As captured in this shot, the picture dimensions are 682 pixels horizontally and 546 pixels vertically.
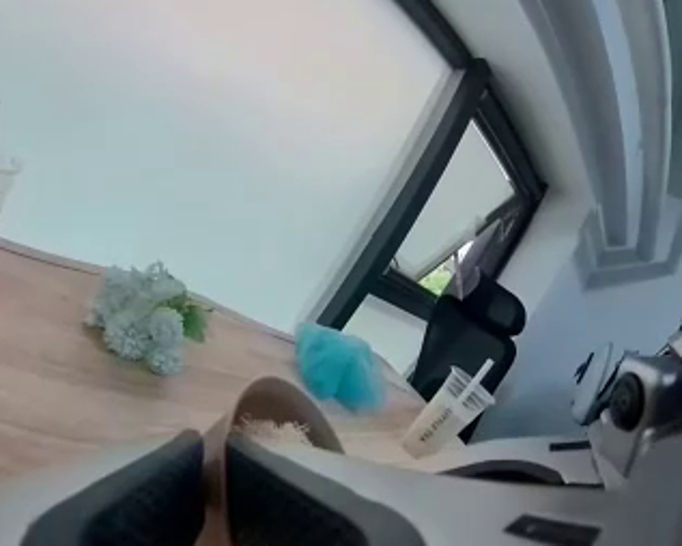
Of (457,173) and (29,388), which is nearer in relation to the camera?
(29,388)

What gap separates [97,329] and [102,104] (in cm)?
58.2

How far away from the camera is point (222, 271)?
0.949m

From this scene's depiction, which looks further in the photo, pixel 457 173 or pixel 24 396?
pixel 457 173

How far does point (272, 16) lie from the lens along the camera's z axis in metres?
0.701

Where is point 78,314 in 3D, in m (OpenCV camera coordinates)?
(-0.300, 0.055, 0.292)

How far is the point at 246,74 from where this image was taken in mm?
729

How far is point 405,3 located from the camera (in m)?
0.897

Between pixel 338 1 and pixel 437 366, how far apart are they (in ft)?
3.926

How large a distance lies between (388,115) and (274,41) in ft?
1.521

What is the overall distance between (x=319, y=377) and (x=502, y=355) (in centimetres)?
110.3

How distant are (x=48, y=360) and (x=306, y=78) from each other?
0.910 m

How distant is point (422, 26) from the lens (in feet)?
3.237

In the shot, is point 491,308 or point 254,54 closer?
point 254,54

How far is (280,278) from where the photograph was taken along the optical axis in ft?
3.617

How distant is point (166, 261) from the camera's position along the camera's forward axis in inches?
32.16

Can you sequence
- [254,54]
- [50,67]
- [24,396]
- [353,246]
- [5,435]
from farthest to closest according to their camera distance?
[353,246] → [254,54] → [50,67] → [24,396] → [5,435]

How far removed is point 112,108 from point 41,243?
1.314ft

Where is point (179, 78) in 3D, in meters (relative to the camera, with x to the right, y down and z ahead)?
(-0.348, -0.476, 0.631)

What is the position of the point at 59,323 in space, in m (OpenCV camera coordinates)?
(-0.295, 0.061, 0.256)

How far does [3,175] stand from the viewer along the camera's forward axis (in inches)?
6.37

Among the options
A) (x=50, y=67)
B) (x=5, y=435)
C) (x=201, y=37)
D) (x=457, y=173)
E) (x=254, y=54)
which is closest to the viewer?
(x=5, y=435)

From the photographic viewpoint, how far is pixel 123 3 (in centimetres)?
47.2
